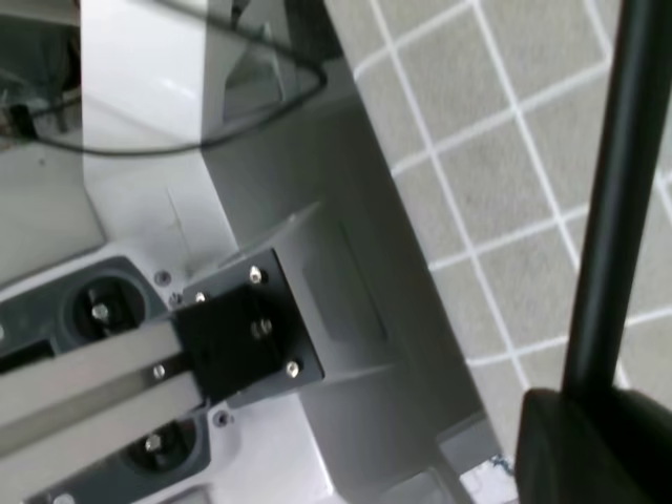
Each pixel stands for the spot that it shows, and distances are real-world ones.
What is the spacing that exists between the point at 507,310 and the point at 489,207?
52mm

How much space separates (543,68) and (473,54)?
1.33 inches

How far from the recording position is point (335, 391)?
0.38 meters

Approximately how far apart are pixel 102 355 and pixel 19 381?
0.03 m

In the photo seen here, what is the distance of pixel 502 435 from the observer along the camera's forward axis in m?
0.33

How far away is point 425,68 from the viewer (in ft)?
1.04

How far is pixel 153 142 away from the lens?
0.39 metres

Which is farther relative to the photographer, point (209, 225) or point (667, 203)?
point (209, 225)

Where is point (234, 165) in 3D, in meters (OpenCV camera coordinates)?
(-0.056, -0.065, 0.394)

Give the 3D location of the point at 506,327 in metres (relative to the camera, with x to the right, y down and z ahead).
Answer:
(0.091, 0.028, 0.322)

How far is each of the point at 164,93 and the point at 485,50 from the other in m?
0.17

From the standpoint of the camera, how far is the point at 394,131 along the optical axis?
0.33 m

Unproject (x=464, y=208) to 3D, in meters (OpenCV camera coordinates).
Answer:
(0.070, -0.031, 0.320)

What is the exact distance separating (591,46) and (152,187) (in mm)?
258

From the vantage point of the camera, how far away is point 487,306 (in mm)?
324

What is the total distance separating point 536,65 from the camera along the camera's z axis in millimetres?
293

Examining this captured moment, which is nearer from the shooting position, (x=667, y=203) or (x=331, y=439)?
(x=667, y=203)

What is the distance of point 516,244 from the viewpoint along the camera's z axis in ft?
1.02

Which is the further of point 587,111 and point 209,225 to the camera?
point 209,225

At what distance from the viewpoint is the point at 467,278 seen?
326 millimetres

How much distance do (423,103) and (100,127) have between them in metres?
0.20
